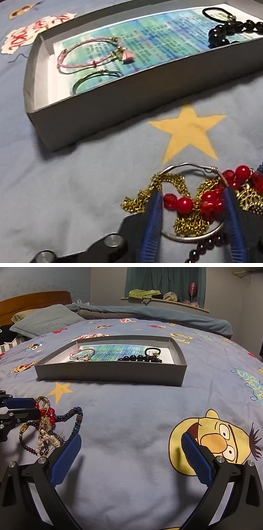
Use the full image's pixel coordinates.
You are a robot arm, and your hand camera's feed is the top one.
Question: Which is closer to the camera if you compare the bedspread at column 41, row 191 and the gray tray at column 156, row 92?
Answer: the bedspread

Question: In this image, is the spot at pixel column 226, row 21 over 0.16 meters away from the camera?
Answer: yep

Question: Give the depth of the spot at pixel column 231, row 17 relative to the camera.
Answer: about 0.271 meters

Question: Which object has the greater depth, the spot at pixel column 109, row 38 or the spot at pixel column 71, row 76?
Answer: the spot at pixel column 109, row 38

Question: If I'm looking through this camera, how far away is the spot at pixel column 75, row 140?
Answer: about 0.161 meters

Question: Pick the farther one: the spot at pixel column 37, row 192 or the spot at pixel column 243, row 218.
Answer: the spot at pixel column 37, row 192

